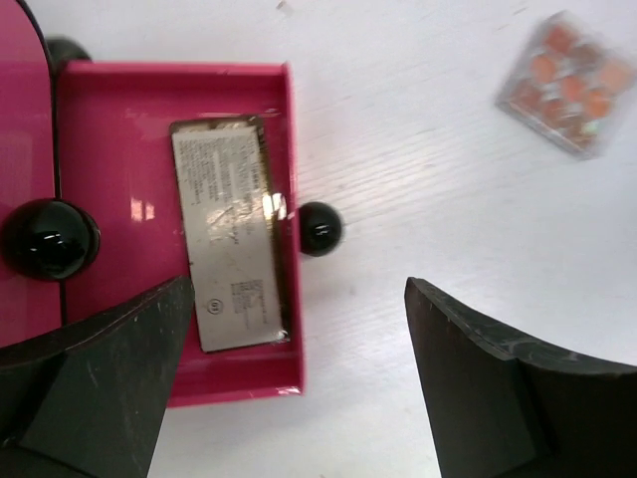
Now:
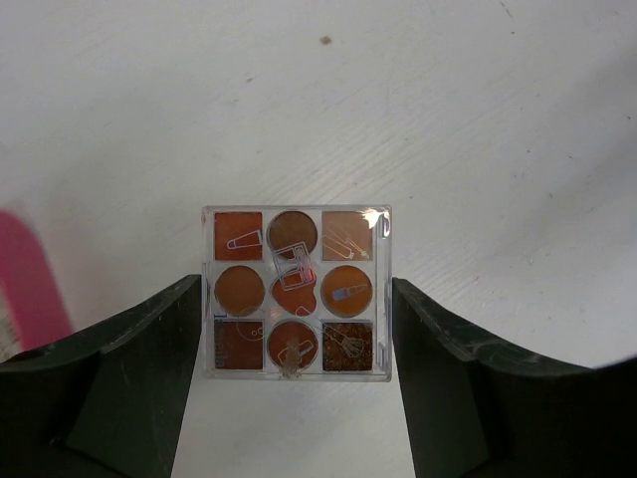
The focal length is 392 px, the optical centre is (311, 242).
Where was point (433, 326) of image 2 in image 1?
on the gripper
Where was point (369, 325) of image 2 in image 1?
out of view
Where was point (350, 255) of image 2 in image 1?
out of view
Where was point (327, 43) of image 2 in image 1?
out of view
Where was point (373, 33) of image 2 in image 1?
out of view
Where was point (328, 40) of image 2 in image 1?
out of view
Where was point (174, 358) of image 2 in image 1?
on the gripper
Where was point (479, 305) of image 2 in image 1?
out of view
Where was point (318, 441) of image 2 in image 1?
hidden
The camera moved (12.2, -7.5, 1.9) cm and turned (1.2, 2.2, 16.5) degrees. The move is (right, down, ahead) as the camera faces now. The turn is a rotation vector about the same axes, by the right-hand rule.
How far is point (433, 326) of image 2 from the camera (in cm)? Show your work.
In image 1: it moves with the camera, so can't triangulate
Estimated depth ≈ 9.5 cm
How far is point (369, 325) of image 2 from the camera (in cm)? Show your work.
In image 1: out of view, so can't triangulate
Estimated depth ≈ 13.1 cm
